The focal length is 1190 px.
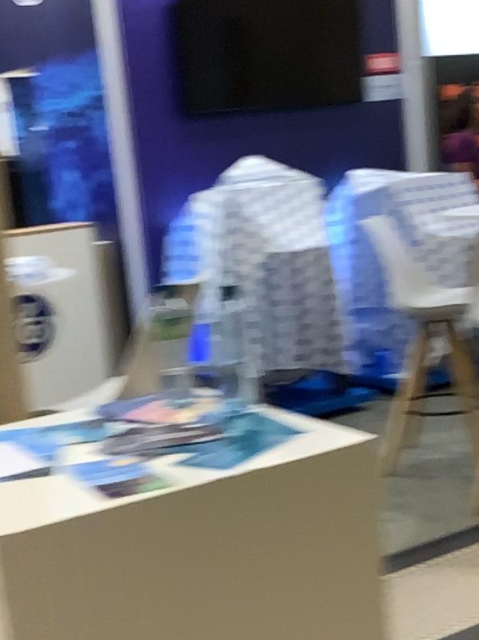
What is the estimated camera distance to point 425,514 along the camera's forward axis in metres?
4.37

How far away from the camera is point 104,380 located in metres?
2.71

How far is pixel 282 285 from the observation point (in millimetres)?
2014

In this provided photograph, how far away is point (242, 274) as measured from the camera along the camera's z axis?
203cm

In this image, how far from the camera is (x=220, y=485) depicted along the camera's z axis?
1.67 meters

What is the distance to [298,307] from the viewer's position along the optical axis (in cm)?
202

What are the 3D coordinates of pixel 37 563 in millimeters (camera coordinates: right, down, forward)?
(-264, 319, 1559)

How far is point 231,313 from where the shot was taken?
2.04 metres

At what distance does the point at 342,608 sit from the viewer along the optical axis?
177cm

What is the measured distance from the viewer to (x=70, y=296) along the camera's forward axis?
2.64m
